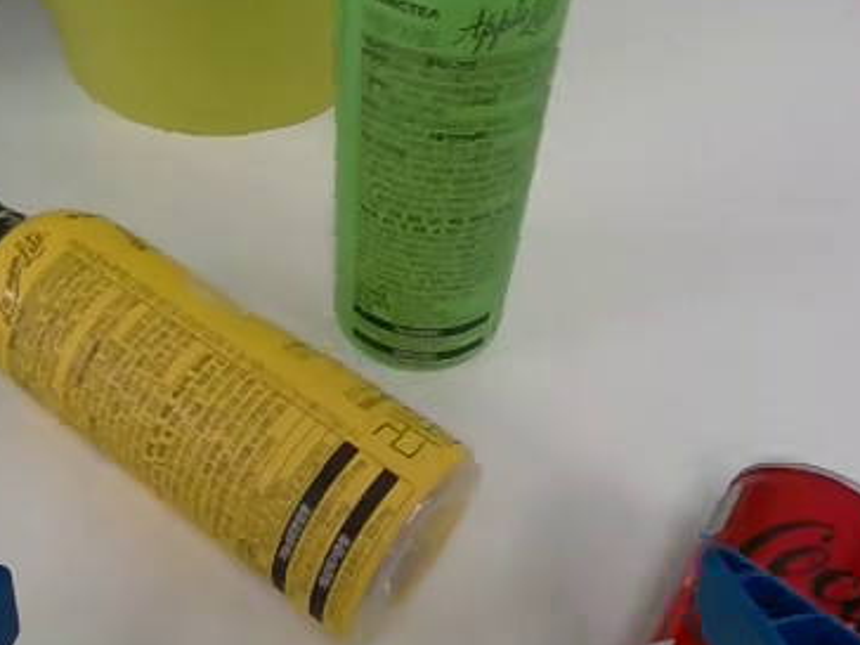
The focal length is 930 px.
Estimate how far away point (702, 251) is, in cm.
38.1
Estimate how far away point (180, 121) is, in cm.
41.7
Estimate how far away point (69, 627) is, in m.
0.274
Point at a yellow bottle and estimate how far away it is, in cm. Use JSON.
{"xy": [303, 471], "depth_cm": 24.1}
